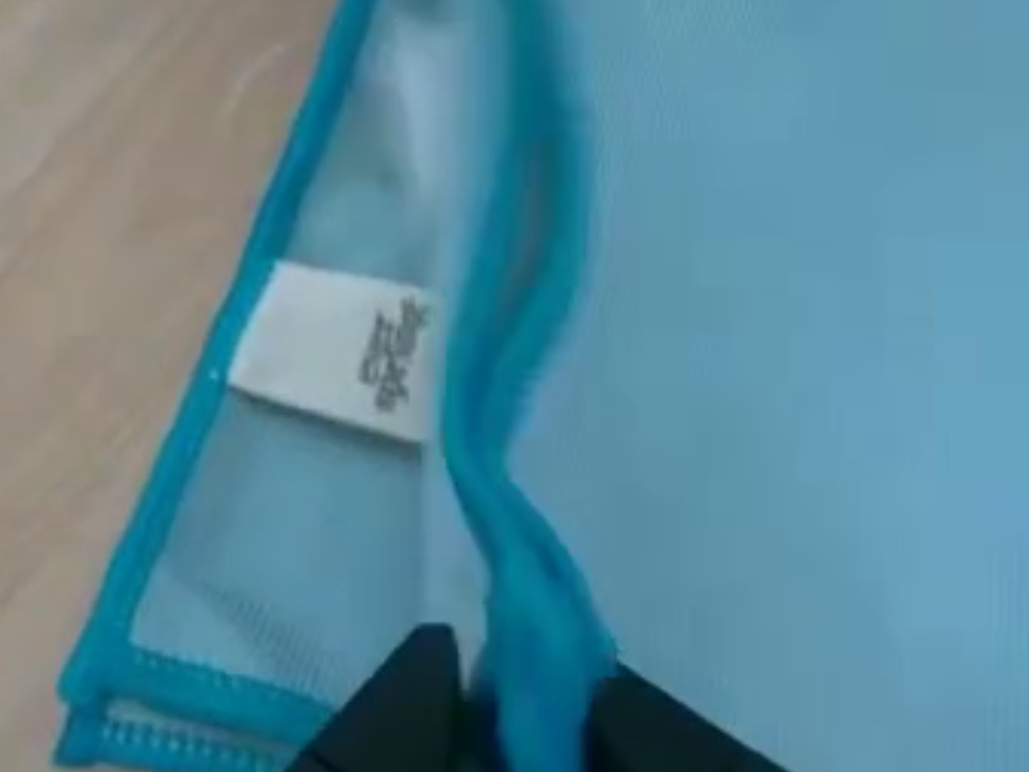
- Is a right pan the correct fix for the light blue towel seen at (841, 245) being off-centre?
- yes
- Seen through the front of a slide of this image, which side holds the light blue towel seen at (841, 245), right or left?
- right
